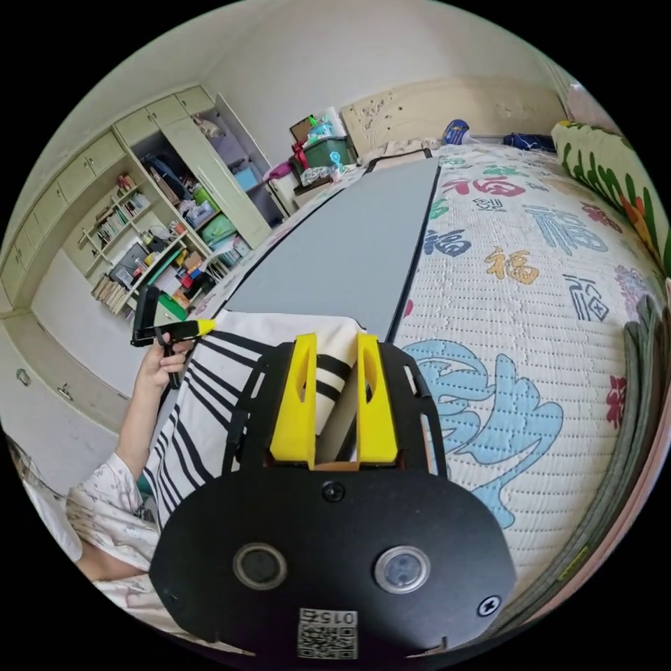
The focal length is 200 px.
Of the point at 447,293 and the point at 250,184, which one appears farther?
the point at 250,184

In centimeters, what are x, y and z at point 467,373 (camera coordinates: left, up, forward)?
(-15.5, -3.7, 19.5)

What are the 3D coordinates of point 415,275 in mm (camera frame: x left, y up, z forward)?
(-146, 115, 320)

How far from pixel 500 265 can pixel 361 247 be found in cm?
29.5

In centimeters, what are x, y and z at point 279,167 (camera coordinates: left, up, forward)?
(79.5, 257.4, 219.6)

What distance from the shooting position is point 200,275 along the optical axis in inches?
108.63

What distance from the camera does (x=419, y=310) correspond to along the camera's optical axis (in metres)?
0.276

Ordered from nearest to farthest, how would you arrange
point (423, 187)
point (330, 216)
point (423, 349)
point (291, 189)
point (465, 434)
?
point (465, 434) → point (423, 349) → point (423, 187) → point (330, 216) → point (291, 189)

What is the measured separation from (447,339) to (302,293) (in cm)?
29.4

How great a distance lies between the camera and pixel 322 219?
30.12 inches

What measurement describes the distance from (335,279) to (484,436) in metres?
0.348

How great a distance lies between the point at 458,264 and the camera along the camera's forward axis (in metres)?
0.287

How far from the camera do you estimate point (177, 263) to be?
2.675 m

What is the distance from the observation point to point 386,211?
0.521 metres

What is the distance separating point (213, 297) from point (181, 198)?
312.5 centimetres

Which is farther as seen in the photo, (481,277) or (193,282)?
(193,282)

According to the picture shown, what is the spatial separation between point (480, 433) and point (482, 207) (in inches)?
20.88

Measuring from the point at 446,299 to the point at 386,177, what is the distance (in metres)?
1.100

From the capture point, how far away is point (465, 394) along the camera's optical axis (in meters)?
0.184

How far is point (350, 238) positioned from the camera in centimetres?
47.4

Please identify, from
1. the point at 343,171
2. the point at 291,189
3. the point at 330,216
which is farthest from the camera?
the point at 291,189

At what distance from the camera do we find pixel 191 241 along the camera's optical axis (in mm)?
2455

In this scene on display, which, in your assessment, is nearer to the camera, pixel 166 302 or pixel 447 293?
pixel 447 293
